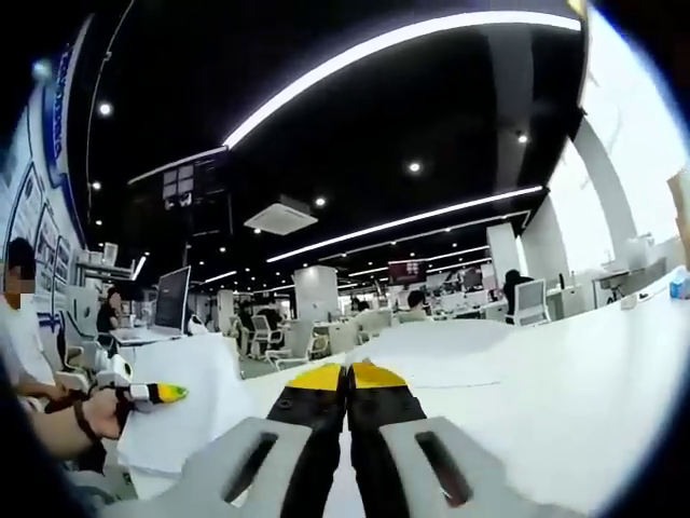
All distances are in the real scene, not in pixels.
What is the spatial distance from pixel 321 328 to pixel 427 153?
10.762 feet

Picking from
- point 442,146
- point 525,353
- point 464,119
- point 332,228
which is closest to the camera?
point 525,353

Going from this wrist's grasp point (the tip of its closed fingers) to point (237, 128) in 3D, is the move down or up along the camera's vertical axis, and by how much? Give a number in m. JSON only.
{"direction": "up", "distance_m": 1.260}

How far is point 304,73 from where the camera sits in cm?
122.7

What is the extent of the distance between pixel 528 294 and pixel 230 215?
2.71 m

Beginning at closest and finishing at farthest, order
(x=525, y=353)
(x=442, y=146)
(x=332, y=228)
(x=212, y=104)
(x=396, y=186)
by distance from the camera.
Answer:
(x=525, y=353) → (x=212, y=104) → (x=442, y=146) → (x=396, y=186) → (x=332, y=228)

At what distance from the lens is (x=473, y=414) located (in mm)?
271

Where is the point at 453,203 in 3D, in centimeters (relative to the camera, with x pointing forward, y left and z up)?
(403.3, -212.8, 116.8)

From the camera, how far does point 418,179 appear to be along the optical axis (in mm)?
3348

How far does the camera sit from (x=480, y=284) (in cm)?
498.9

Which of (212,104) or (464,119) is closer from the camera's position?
(212,104)

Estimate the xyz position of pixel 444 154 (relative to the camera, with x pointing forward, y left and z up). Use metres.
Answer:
(2.747, -1.405, 1.526)

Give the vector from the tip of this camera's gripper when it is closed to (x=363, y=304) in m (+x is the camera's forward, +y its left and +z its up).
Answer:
(4.639, -0.377, -0.842)

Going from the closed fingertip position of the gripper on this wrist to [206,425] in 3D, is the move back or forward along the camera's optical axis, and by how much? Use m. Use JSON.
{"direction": "forward", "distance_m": 0.073}

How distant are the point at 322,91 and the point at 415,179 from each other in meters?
2.12

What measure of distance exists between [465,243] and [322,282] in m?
3.82

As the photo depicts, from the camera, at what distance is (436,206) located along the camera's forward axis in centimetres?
419.0

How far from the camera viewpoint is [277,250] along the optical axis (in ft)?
16.67

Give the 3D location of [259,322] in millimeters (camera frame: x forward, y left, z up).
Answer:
(4299, 1758, -1214)

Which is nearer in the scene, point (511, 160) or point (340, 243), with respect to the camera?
point (511, 160)

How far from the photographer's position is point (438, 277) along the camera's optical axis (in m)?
5.62

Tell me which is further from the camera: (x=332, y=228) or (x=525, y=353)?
(x=332, y=228)

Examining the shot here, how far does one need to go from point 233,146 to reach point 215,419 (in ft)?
7.52

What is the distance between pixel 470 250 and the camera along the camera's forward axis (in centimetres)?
523.6

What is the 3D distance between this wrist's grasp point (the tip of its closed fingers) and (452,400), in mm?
370

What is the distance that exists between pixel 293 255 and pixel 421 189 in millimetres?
3071

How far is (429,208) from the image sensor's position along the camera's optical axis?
4.25 m
